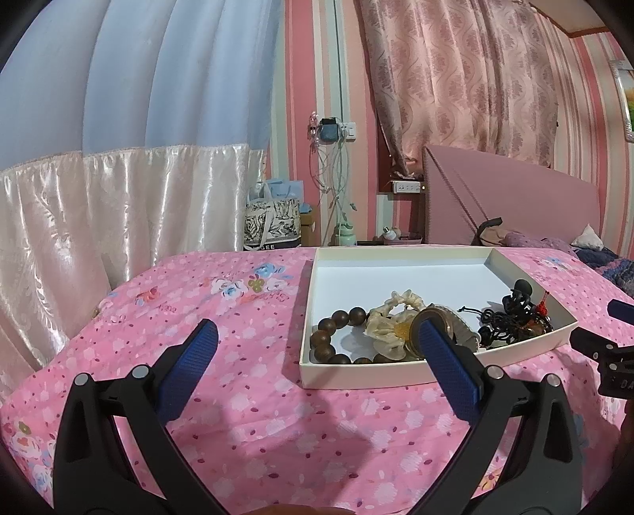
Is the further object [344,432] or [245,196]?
[245,196]

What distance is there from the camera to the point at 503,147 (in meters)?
1.030

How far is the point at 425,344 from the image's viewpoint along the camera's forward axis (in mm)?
95

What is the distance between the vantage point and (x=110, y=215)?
0.300m

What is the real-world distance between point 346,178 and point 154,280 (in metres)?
1.009

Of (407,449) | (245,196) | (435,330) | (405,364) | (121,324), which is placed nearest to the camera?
(435,330)

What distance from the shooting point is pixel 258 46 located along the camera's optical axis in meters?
0.560

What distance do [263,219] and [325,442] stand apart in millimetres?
736

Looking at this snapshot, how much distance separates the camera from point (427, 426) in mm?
136

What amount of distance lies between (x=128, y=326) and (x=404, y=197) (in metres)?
1.237

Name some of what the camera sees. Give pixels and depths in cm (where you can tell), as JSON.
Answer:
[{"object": "curtain", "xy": [119, 198], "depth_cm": 30.5}, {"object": "brown bead bracelet", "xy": [337, 323]}, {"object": "pink floral bedspread", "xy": [246, 309], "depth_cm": 27.6}, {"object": "shallow white box", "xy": [357, 374], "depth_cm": 17.2}]

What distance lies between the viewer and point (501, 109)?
0.915 metres

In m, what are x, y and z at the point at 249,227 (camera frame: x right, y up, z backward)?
(-0.229, 0.089, -0.806)

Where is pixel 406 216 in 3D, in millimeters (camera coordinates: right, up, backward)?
(473, 196, -1224)

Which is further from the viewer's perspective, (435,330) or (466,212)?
(466,212)

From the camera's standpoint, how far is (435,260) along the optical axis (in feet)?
1.248

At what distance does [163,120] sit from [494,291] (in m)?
0.672

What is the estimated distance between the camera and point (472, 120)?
981 millimetres
